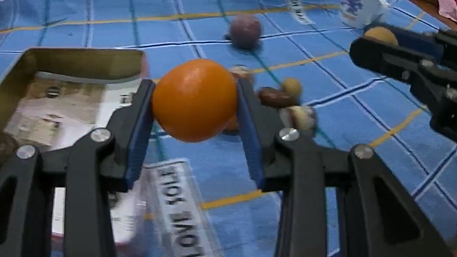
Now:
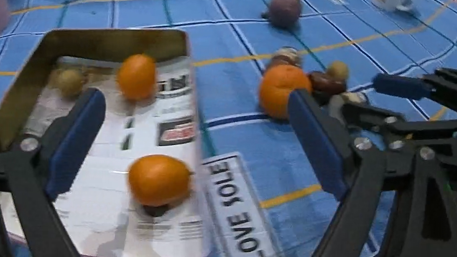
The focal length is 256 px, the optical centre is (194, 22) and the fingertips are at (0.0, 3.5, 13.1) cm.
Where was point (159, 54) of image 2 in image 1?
[121, 72]
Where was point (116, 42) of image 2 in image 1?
[85, 60]
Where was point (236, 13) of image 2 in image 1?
[200, 35]
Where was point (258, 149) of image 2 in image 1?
[205, 157]
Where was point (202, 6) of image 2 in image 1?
[169, 29]
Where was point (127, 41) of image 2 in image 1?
[95, 60]
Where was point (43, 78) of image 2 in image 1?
[21, 90]
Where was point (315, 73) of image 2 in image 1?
[265, 89]
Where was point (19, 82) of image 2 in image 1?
out of view
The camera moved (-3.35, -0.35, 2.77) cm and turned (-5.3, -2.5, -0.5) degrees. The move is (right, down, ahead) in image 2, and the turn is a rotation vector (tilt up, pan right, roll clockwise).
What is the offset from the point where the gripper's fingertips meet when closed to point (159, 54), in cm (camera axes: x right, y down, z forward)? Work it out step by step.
In image 1: (121, 72)
Lens distortion: too large to triangulate
Estimated depth ≈ 25.5 cm
Right of the camera ≈ -3.6 cm
Down from the camera ≈ 3.3 cm
From the fingertips = (right, down, depth) − fingertips = (-3.6, 3.3, 25.5) − (0.0, 3.5, 13.1) = (-3.6, -0.2, 12.4) cm
Would closing now pinch that exact spot? no
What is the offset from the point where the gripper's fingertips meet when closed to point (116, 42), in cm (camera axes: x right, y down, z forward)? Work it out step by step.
In image 1: (85, 60)
Lens distortion: too large to triangulate
Estimated depth ≈ 24.5 cm
Right of the camera ≈ -7.8 cm
Down from the camera ≈ 2.0 cm
From the fingertips = (right, down, depth) − fingertips = (-7.8, 2.0, 24.5) − (0.0, 3.5, 13.1) = (-7.8, -1.5, 11.4) cm
Would closing now pinch that exact spot? no
